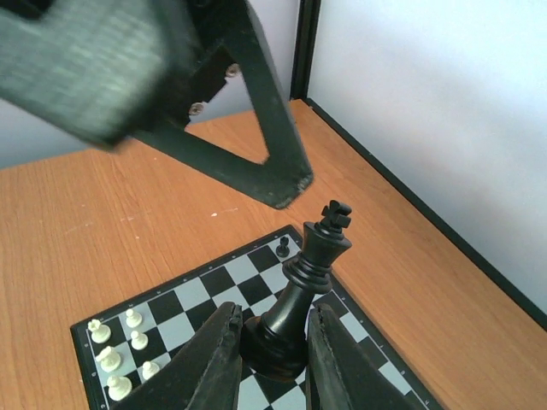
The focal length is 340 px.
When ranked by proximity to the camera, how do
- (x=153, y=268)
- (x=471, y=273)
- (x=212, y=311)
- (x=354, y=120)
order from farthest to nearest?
(x=354, y=120), (x=471, y=273), (x=153, y=268), (x=212, y=311)

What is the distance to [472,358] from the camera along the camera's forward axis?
0.371 metres

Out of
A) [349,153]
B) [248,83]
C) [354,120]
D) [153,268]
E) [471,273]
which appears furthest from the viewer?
[354,120]

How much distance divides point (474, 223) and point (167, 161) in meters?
0.484

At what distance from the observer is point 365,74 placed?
22.94 inches

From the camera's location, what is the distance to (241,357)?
0.283ft

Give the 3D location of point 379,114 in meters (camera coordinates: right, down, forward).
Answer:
(0.186, -0.155, 0.585)

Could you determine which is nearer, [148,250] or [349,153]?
[148,250]

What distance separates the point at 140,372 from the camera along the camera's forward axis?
1.056ft

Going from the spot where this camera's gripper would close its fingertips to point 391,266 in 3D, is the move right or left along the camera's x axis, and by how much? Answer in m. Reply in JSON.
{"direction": "right", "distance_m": 0.157}

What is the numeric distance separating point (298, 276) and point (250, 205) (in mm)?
421

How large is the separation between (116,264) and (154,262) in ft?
0.151

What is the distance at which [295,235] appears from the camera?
0.449 meters

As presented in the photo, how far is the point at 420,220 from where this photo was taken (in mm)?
504

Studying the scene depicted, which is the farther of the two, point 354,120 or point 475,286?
point 354,120

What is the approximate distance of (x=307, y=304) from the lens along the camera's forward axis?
0.275ft

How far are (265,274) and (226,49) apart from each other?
1.057 feet

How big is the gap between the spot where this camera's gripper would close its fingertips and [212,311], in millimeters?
296

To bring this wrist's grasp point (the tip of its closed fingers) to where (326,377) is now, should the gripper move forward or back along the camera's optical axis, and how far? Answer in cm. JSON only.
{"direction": "back", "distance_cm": 3.3}

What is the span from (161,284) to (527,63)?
1.574ft

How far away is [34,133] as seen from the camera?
55.1 cm

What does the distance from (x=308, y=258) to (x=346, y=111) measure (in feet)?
2.043

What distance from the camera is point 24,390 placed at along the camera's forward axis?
0.320m

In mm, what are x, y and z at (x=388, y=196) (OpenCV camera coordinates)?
(185, -12, 535)

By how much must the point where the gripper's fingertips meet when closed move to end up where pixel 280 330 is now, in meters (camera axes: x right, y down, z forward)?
(0.000, -0.001, -0.013)

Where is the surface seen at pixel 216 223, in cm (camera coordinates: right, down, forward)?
(-8.0, 2.8, 47.3)
